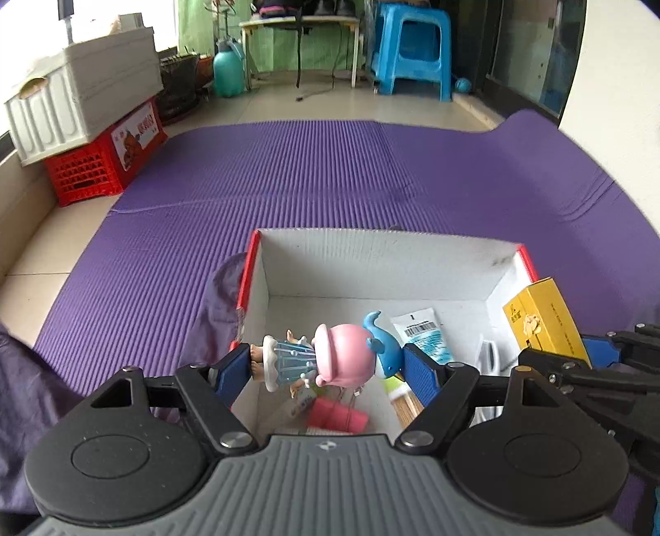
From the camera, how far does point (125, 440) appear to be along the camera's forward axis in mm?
51

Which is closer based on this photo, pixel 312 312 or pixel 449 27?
pixel 312 312

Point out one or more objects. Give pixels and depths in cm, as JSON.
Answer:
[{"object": "box", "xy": [384, 252], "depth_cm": 29.7}, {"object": "tube", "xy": [425, 336], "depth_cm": 30.9}, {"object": "doll", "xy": [326, 361], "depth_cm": 12.4}, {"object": "purple mat", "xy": [289, 173], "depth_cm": 59.7}]

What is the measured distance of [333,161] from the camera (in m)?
0.640

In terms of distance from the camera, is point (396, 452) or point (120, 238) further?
point (120, 238)

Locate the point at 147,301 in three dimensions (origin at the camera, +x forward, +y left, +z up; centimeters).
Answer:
(37.3, 24.5, -3.8)

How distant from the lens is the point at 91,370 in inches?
11.57

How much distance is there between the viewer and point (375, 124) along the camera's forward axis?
0.803 metres

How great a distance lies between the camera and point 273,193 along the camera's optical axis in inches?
21.48

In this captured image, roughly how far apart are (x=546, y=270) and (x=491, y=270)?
216 mm

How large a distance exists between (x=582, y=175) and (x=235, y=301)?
761 millimetres

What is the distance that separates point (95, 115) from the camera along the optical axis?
451 millimetres

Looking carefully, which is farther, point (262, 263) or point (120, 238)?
point (120, 238)

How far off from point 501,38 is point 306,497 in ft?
5.101

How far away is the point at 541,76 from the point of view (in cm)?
89.7

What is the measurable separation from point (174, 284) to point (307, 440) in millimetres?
394

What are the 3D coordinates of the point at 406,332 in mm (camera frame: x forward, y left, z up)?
(318, -85, -63)

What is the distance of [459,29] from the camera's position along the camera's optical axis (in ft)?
3.409
